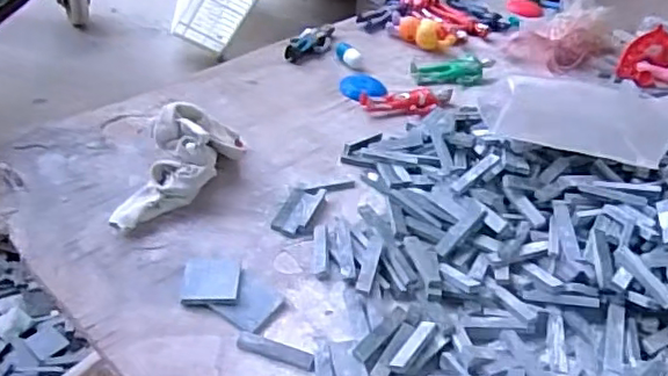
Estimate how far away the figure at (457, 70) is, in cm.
96.2
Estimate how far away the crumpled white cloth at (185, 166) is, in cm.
67.6
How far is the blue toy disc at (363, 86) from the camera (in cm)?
90.4
